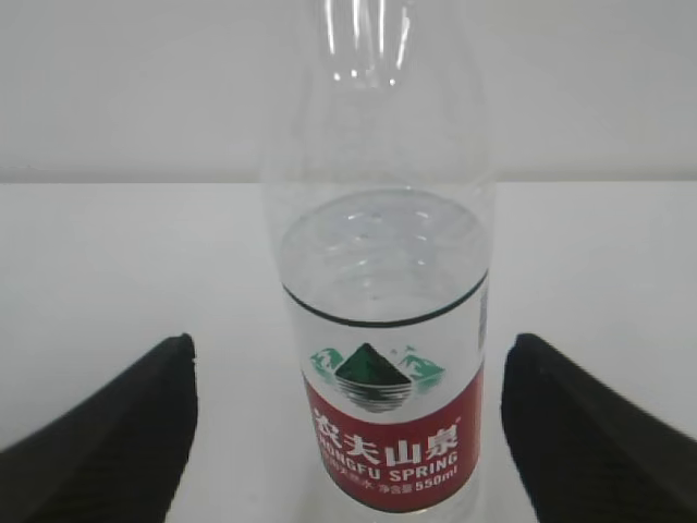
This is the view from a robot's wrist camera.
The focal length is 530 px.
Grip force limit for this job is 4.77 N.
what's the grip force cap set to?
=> The grip force is capped at 4.77 N.
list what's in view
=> labelled water bottle, two dark gripper fingers, pale surface
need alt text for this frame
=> A clear plastic bottle with a red and white label stands on a pale surface between two dark gripper fingers.
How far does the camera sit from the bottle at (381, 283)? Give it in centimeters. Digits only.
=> 13.7
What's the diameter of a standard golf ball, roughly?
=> about 43 mm
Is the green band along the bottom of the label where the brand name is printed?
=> The band along the bottom of the label is red, not green, and the brand name is printed on it.
